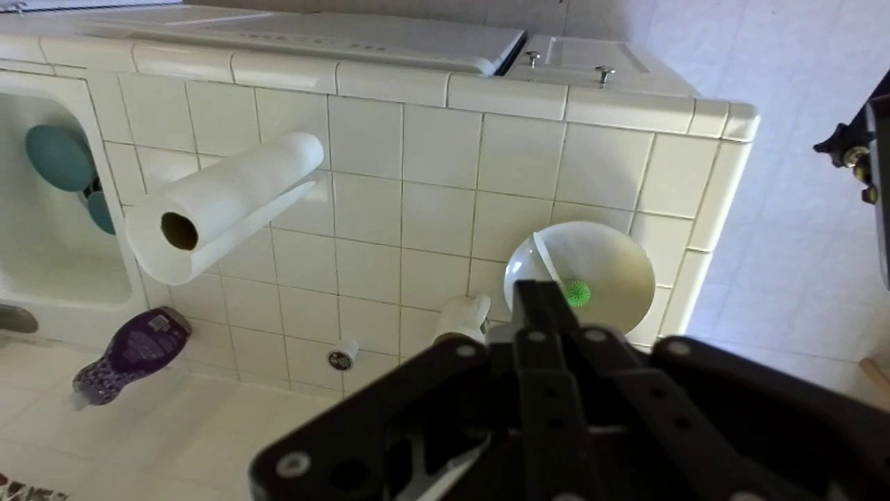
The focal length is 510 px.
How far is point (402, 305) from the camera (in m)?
0.86
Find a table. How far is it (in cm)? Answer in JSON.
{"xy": [432, 216], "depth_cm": 77.2}
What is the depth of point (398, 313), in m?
0.87
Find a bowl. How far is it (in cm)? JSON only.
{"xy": [622, 265], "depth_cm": 73.0}
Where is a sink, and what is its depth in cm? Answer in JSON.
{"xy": [55, 257], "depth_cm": 115.9}
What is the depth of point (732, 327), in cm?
187.0
